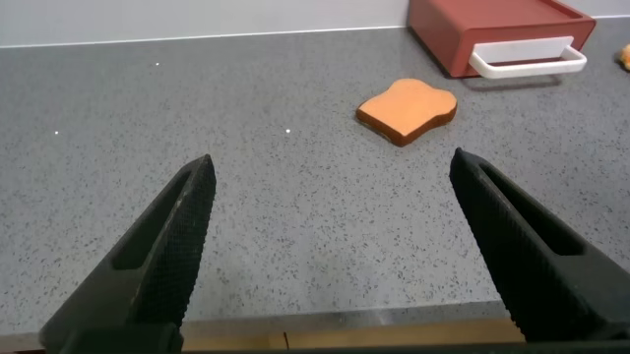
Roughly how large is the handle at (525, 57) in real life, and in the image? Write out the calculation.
True span ≈ 16.8 cm
Edge pixels: (469, 62), (580, 53)
Span in pixels = √((580 − 469)² + (62 − 53)²) = 111 px
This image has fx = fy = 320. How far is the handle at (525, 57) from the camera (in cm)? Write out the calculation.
Depth = focal length × true span ÷ span in pixels = 320 × 16.8 ÷ 111 = 48.4 cm
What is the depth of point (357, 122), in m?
0.48
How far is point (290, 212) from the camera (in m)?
0.36
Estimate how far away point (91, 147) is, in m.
0.45
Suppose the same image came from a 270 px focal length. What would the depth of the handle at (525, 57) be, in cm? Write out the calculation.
Depth = focal length × true span ÷ span in pixels = 270 × 16.8 ÷ 111 = 40.9 cm
